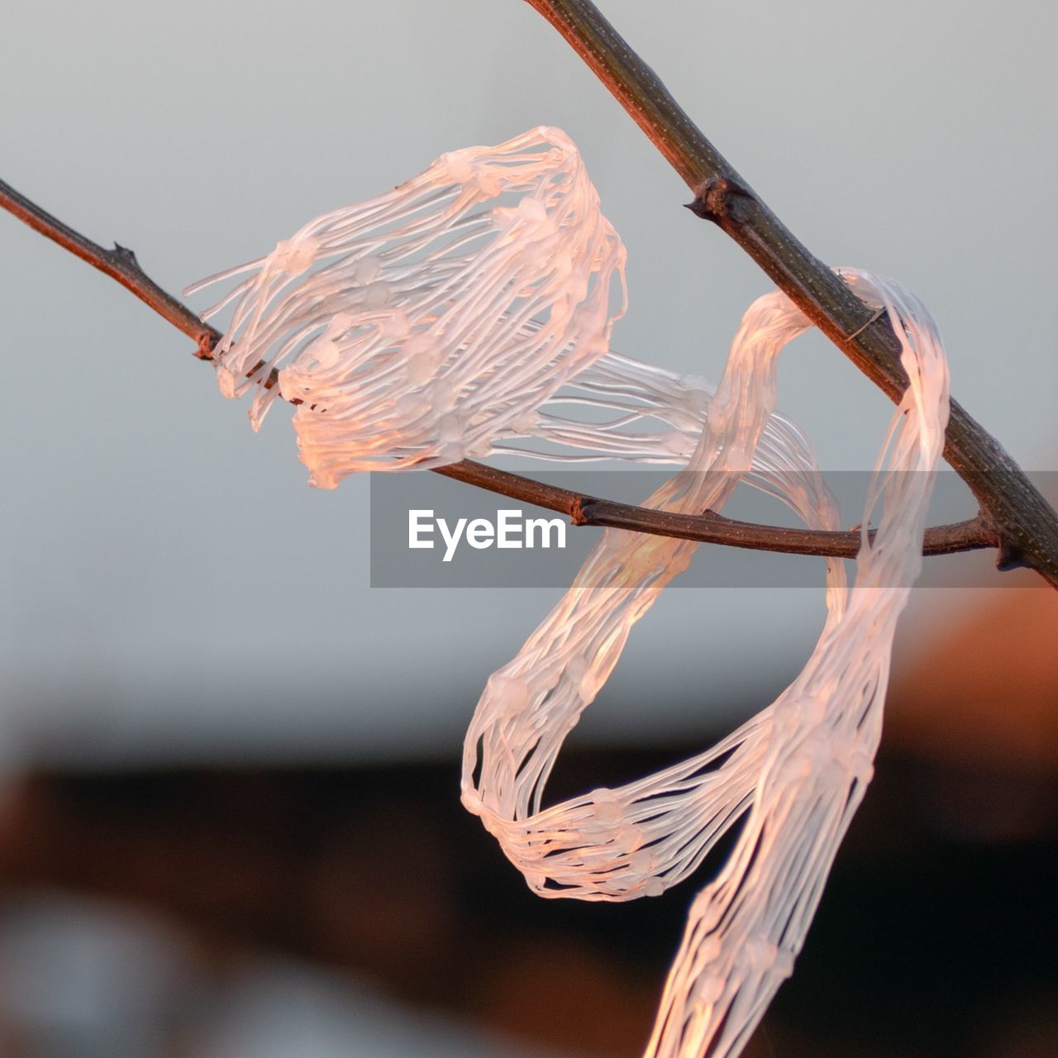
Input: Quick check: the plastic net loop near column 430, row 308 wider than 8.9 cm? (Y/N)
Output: N
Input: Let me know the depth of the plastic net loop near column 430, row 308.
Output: Approximately 27.7 cm.
